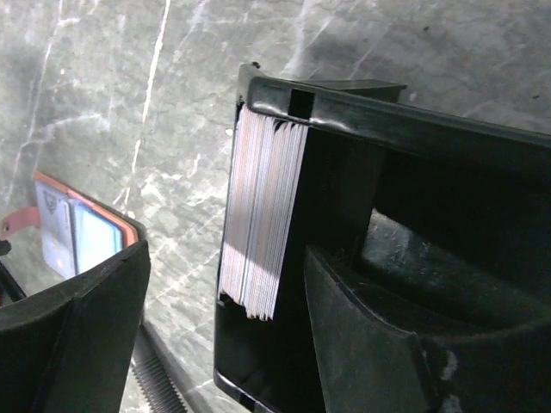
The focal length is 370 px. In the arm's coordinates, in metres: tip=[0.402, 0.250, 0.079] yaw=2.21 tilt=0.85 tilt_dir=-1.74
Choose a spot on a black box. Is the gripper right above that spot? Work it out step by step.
Black box: pixel (428, 146)
Going straight down, the gripper lands at: (227, 250)
Offset right in the image ≈ 0.071 m
Offset up in the image ≈ 0.050 m
Image right, in the arm's axes = (cos(yaw), sin(yaw)) = (cos(2.21), sin(2.21)) = (-0.597, 0.803)
Image up, in the arm's axes = (-sin(yaw), cos(yaw)) = (-0.803, -0.597)
Move = offset right × image right + offset up × image up = 0.071 × (-0.597, 0.803) + 0.050 × (-0.803, -0.597) = (-0.083, 0.027) m
Target = tip + move = (0.402, 0.250) + (-0.083, 0.027) = (0.319, 0.277) m
Length of the move = √((-0.083)² + 0.027²) = 0.087 m
Lined up (within 0.02 m)? 0.087 ≥ 0.02, so no
